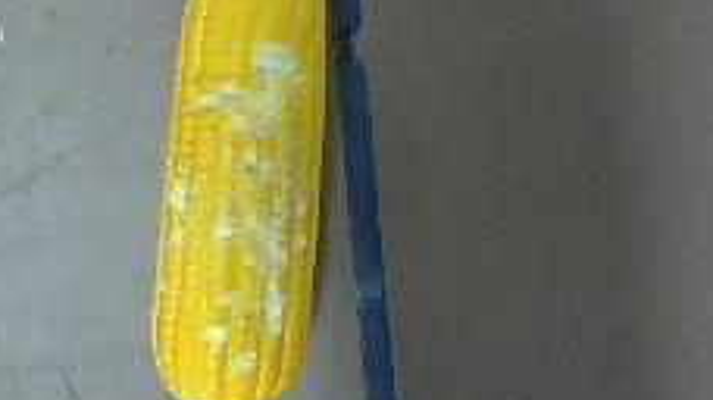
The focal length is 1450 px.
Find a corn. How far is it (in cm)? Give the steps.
Location: (242, 179)
Edge pixels: (172, 109), (324, 121)
Size in pixels = √((324 − 172)² + (121 − 109)²) = 152 px
Physical size ≈ 4.8 cm
Distance = focal length × physical size / size in pixels = 1450 × 4.8 / 152 = 45.8 cm
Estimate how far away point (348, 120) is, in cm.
48.9
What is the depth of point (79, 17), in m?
0.48
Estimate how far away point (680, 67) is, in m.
0.48
